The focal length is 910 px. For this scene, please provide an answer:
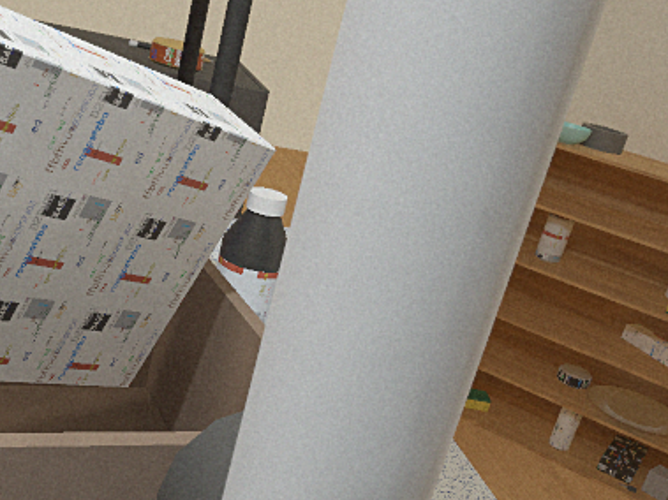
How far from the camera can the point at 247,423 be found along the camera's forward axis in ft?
0.840

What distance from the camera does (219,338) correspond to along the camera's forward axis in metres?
0.529

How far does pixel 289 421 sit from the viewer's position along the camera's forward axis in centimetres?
24.0

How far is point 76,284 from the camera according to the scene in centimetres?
43.3

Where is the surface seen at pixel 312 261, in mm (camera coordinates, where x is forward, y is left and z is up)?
(231, 6, -3)

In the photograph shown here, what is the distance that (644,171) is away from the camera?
2179mm

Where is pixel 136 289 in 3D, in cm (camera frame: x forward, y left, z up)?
(46.4, 10.2, -2.0)

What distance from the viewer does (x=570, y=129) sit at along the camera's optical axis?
2.262 meters

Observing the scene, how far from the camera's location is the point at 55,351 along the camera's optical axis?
450 millimetres

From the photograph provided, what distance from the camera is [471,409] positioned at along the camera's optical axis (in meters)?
2.529

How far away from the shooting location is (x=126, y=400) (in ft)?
2.012
